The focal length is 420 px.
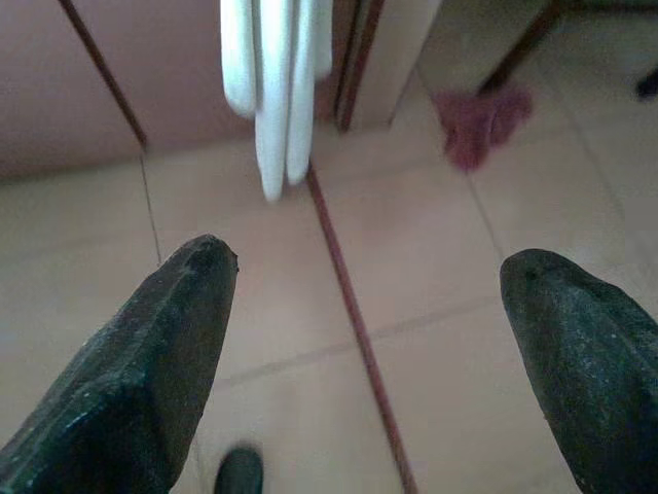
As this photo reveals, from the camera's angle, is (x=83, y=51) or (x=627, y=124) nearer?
(x=83, y=51)

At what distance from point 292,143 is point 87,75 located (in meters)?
0.326

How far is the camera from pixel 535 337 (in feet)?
0.276

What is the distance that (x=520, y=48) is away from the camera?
0.904 m

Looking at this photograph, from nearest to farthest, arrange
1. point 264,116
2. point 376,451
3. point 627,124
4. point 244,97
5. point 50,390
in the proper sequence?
1. point 50,390
2. point 244,97
3. point 264,116
4. point 376,451
5. point 627,124

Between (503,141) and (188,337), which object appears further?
(503,141)

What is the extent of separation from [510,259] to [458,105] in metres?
0.970

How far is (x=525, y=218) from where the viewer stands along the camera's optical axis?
906mm

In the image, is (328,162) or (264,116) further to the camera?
(328,162)

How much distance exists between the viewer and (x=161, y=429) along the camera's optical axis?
6.3 centimetres

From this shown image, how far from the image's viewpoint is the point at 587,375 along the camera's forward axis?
0.226 feet

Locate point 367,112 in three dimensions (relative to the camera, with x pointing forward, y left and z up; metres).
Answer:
(0.878, -0.088, 0.279)

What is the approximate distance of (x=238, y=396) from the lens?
71.8 cm

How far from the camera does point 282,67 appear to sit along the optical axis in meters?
0.536

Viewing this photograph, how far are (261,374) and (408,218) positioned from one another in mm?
429

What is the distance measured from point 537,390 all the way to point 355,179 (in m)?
0.814

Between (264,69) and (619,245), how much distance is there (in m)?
0.856

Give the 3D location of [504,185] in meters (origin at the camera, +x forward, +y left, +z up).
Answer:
(0.926, -0.405, 0.129)

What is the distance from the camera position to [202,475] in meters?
0.680

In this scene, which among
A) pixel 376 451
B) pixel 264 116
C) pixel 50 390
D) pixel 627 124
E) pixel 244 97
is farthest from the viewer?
pixel 627 124

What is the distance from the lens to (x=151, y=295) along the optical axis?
0.070 meters

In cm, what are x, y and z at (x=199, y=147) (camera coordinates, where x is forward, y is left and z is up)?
(84.3, 26.2, 19.6)

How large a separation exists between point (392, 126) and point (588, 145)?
0.494 metres
